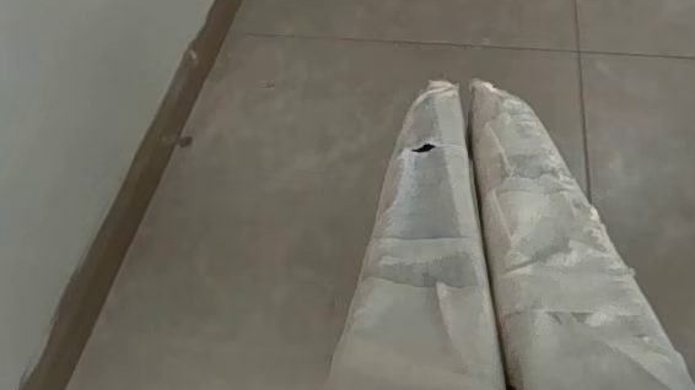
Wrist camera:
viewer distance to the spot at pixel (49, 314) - 89.7 centimeters
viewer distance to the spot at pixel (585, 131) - 115.8 centimeters
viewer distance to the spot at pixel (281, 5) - 141.8 centimeters
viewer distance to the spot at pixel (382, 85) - 125.4 centimeters
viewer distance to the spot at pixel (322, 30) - 136.0 centimeters
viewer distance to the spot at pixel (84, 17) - 91.0 centimeters
